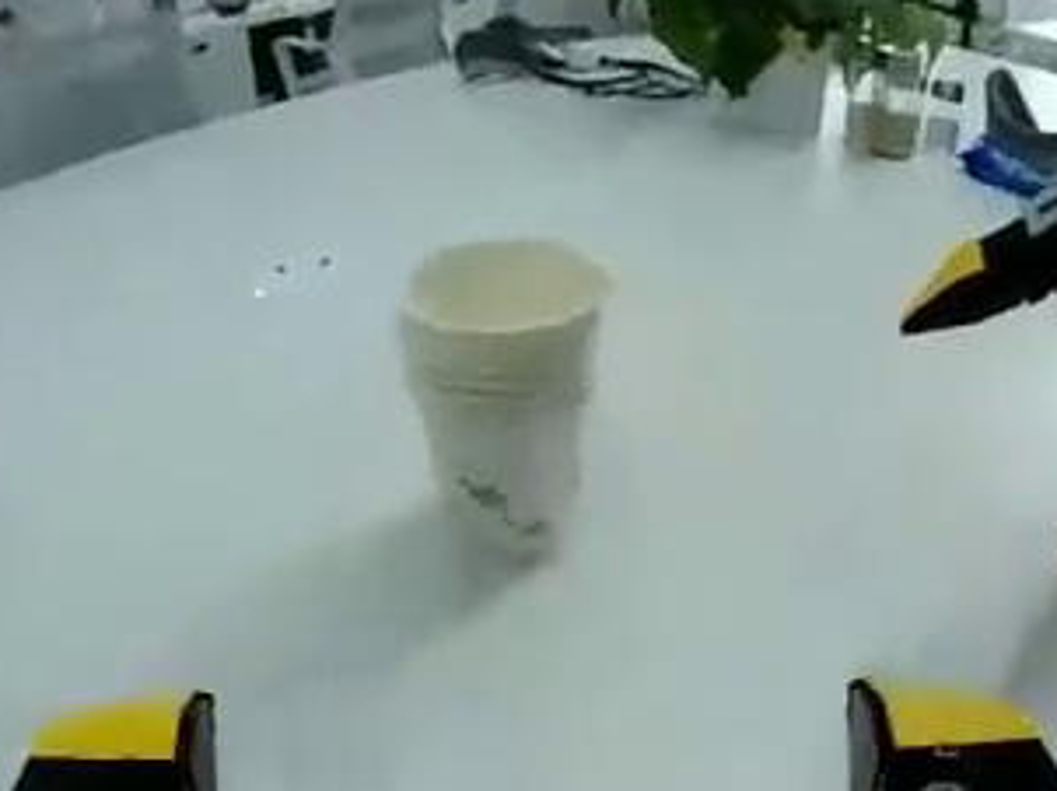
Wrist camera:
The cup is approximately 61mm in width.
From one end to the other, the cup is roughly 119mm.
